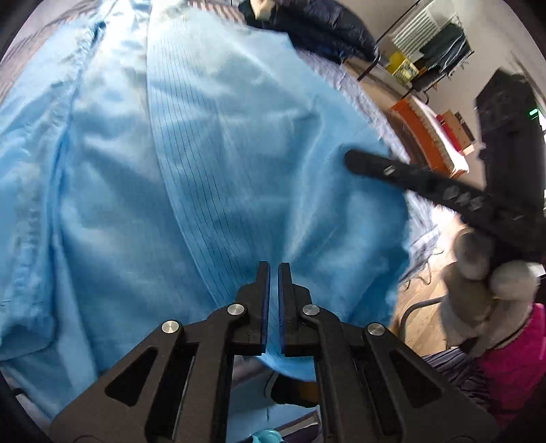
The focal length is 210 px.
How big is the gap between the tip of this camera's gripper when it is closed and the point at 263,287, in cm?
3.3

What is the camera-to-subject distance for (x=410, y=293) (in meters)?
0.77

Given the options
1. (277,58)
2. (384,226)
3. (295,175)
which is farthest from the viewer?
(277,58)

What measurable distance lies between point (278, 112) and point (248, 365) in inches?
8.78

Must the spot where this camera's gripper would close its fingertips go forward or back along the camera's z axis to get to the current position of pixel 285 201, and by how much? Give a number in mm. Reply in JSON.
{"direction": "forward", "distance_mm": 34}

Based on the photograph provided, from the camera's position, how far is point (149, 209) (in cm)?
12.8

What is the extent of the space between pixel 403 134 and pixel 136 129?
1930 millimetres

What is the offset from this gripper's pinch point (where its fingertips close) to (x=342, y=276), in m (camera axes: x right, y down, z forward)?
(0.051, 0.010, 0.014)

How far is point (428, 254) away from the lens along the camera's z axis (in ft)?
0.96

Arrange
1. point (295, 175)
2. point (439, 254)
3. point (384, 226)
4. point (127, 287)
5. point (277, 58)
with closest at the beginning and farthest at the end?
point (127, 287) < point (384, 226) < point (295, 175) < point (277, 58) < point (439, 254)

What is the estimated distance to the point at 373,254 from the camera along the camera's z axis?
0.466ft

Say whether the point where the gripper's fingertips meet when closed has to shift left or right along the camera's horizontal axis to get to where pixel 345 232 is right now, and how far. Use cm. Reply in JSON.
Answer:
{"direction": "right", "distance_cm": 5.4}

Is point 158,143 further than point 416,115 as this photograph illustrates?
No

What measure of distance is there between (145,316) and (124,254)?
0.140ft

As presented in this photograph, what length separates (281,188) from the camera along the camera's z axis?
0.548ft

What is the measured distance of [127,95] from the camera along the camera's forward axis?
0.14 meters

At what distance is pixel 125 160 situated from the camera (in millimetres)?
128

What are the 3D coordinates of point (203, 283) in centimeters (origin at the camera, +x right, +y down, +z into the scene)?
(-4.7, 4.6, 13.0)

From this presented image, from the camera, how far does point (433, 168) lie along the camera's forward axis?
1261 millimetres

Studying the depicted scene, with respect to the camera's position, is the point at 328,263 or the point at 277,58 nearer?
the point at 328,263

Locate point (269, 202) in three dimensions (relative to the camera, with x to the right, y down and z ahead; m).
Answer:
(-0.004, -0.010, 0.160)

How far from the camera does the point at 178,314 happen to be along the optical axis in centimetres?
11.3

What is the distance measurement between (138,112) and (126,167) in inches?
2.48

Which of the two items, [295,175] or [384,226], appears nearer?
[384,226]

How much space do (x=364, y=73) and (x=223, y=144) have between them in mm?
2175

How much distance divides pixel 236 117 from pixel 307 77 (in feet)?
0.37

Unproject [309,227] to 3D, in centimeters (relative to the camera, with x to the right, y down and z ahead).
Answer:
(2.5, 0.9, 15.0)
